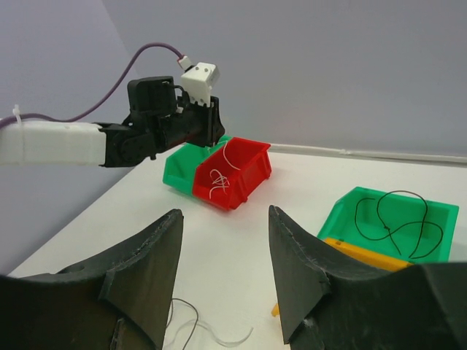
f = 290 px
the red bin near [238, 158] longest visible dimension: 7.4 inches
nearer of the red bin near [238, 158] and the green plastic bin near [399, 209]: the green plastic bin
